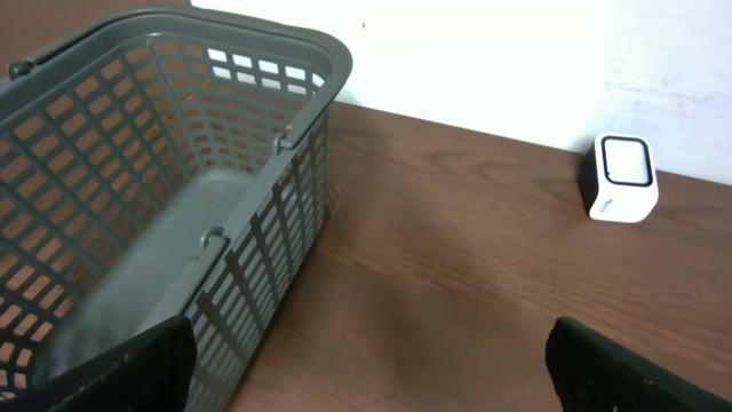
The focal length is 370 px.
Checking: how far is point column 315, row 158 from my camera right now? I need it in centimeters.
39.3

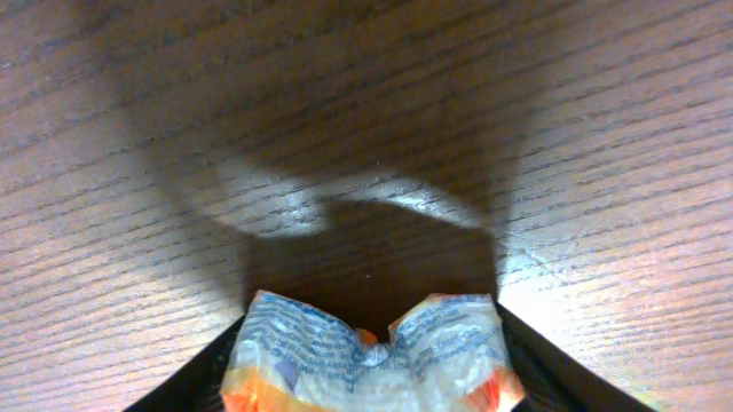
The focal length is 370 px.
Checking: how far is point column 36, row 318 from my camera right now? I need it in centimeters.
9.3

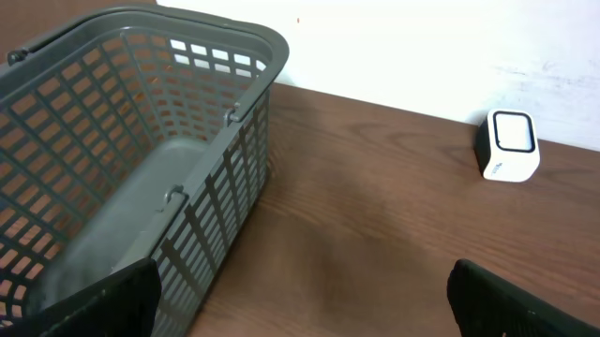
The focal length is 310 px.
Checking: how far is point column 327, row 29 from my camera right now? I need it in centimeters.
63.3

